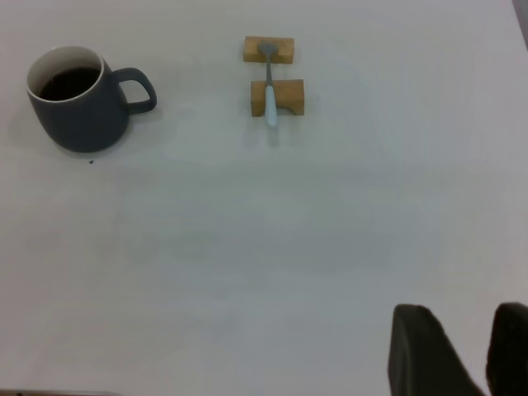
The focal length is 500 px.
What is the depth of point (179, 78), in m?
0.63
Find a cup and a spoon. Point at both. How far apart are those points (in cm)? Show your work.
Cup: pixel (78, 107), depth ≈ 51.4 cm
Spoon: pixel (269, 87), depth ≈ 58.1 cm
Offset in the image plane ≈ 19.9 cm
Depth offset = 58.1 - 51.4 = 6.7 cm
Straight-line distance = √(offset in the image plane² + depth offset²) = √(19.9² + 6.7²) = 21.0 cm
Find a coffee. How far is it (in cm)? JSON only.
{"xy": [66, 82], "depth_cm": 55.4}
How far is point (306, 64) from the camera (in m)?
0.64
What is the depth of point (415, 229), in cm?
53.4
